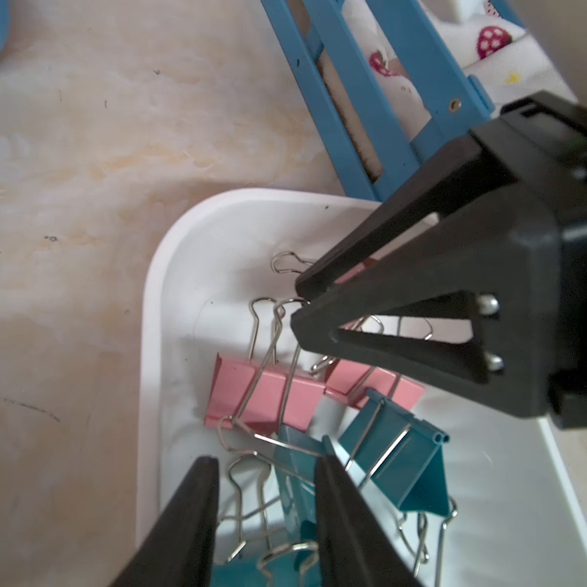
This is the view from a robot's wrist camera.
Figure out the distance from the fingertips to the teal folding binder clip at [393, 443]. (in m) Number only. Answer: 0.075
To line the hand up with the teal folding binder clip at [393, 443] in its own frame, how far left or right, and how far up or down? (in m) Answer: right: 0.058 and down: 0.032
